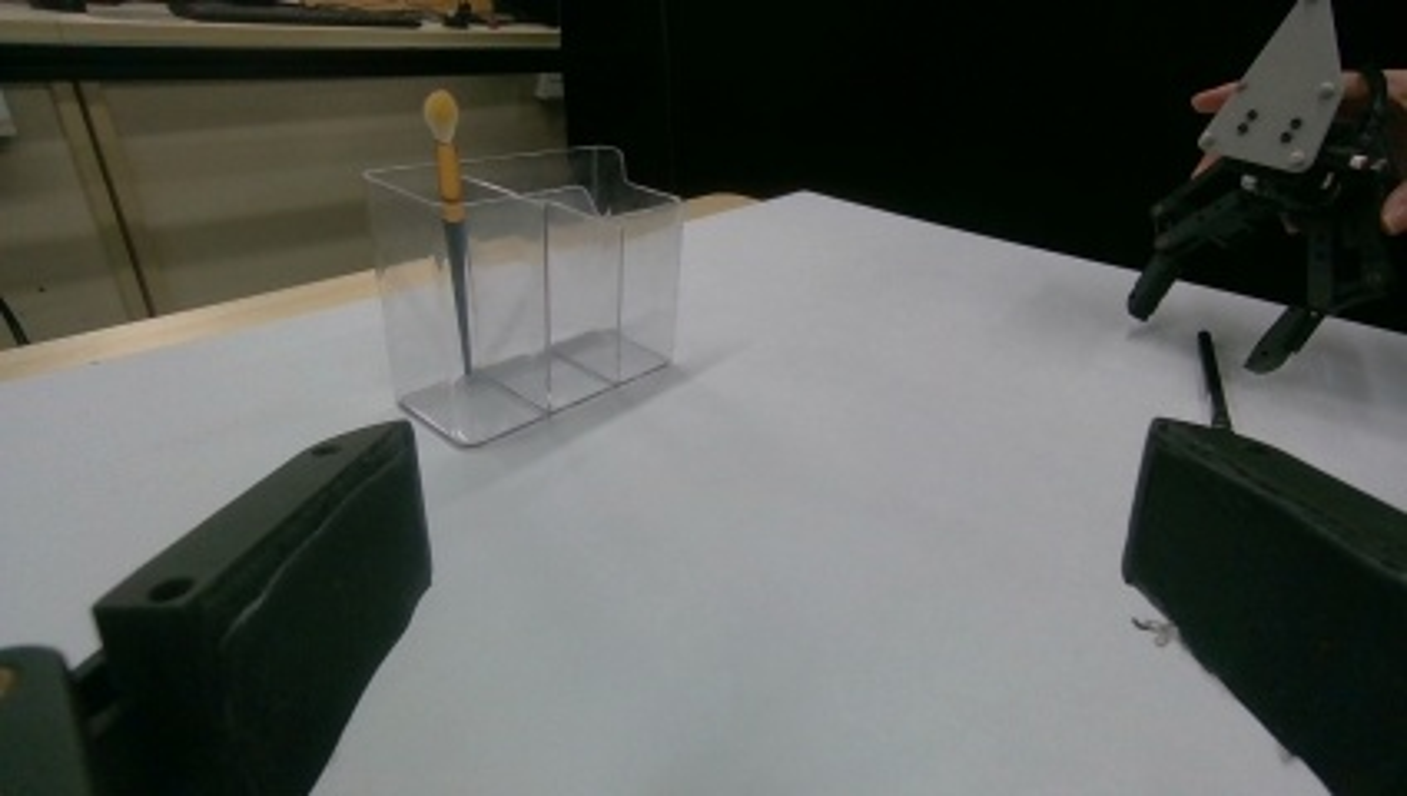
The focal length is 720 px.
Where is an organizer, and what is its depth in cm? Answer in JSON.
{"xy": [529, 290], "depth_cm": 28.4}
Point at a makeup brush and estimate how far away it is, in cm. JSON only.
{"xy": [443, 111], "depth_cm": 21.6}
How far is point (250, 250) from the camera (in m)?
1.398
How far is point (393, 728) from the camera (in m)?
0.183
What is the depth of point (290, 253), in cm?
146.4
